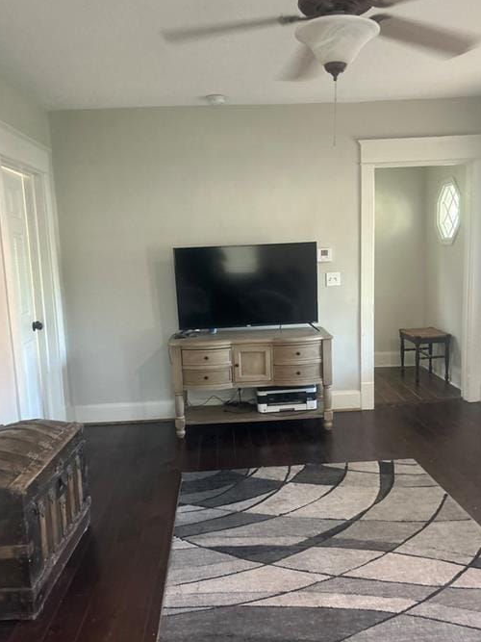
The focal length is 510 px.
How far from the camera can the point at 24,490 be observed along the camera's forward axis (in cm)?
205

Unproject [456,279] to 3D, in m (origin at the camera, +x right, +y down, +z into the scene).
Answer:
(2.16, -0.41, 5.10)

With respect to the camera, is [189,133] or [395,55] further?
[189,133]

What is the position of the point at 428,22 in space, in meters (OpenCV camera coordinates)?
(0.97, -1.54, 2.67)

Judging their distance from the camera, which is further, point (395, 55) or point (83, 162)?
point (83, 162)

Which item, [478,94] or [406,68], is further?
[478,94]

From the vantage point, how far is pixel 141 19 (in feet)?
8.35

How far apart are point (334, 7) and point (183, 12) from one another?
824mm

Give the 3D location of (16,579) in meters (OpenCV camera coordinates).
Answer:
(-0.91, 1.05, 2.08)

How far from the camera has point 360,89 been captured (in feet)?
12.6

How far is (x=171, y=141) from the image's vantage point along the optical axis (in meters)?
4.22

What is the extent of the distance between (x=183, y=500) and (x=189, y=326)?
1.54 meters

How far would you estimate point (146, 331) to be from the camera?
173 inches

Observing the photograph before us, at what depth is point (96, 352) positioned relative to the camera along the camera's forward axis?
4398 mm

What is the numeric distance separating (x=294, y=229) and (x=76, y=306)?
194cm

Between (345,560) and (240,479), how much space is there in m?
1.04

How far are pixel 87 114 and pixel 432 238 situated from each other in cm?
372

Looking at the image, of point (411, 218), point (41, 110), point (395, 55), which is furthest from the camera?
point (411, 218)

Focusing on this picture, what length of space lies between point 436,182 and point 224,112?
2569 mm

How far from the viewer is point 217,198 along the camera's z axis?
429cm

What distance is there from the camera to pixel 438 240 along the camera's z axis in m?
5.48

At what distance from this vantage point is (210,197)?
4.29 m

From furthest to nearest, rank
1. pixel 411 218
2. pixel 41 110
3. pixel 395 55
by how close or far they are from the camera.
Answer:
pixel 411 218 → pixel 41 110 → pixel 395 55
